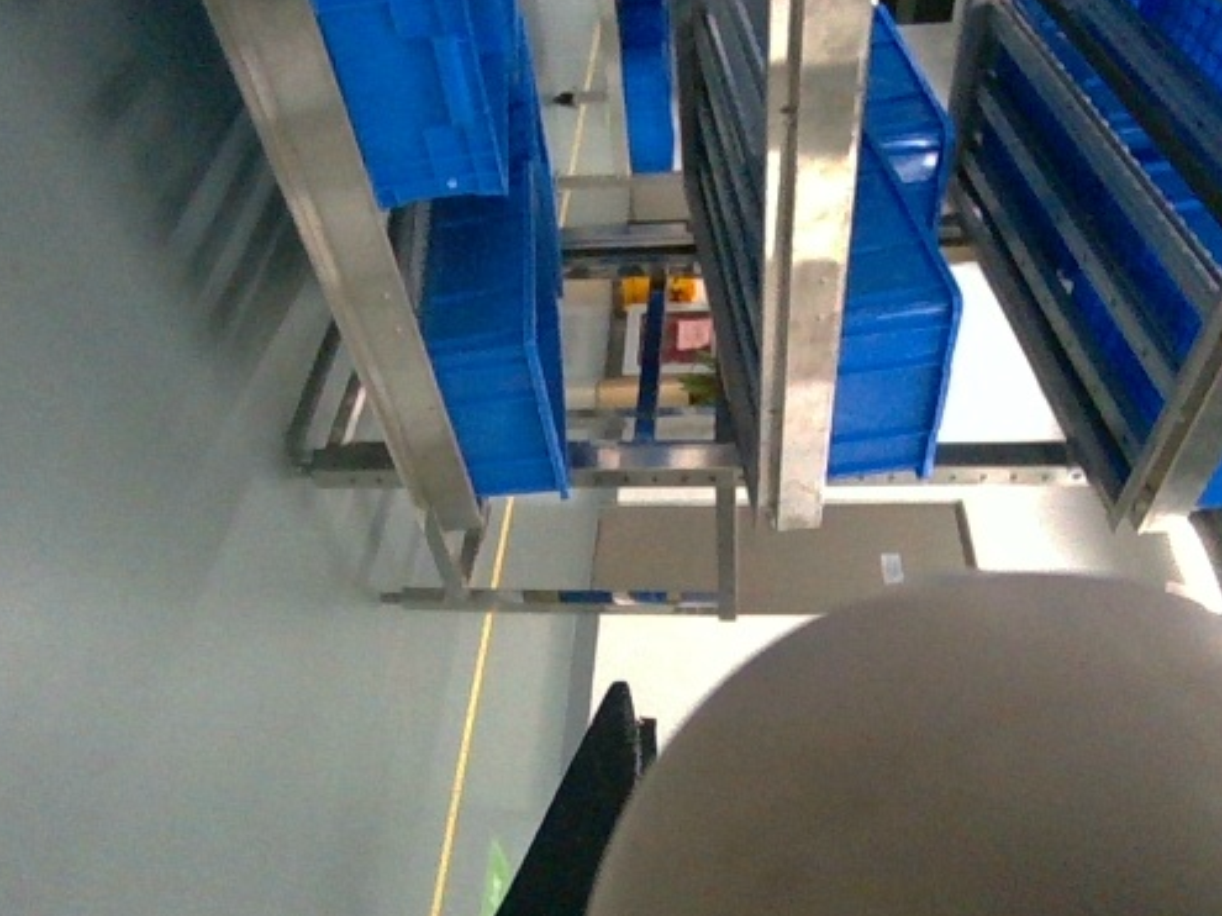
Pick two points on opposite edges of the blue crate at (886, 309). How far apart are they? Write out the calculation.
Physical span ≈ 14.4 cm
Endpoints: (844, 305), (960, 317)
Apparent span = √((960 - 844)² + (317 - 305)²) = 117 px
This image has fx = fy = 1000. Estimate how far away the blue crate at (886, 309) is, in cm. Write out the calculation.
Distance from the camera = focal length · physical span / apparent span = 1000 · 14.4 / 117 = 123.1 cm
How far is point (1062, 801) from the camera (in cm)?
7.7
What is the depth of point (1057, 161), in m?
1.678
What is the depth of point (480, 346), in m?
1.392
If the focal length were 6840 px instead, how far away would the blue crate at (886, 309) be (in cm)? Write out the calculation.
Distance from the camera = focal length · physical span / apparent span = 6840 · 14.4 / 117 = 841.8 cm
